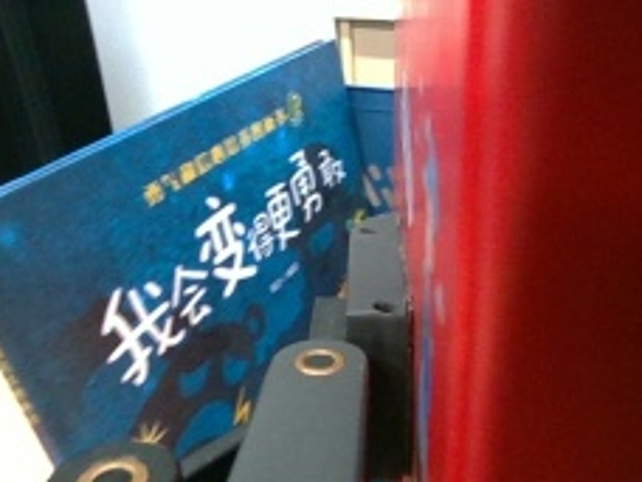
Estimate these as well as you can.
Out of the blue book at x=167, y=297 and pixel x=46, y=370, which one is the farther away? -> the blue book at x=167, y=297
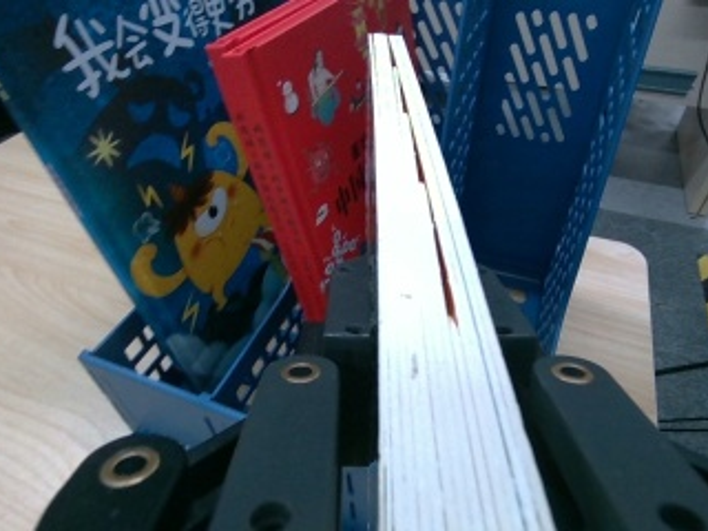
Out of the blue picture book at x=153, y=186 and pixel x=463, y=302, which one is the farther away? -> the blue picture book at x=153, y=186
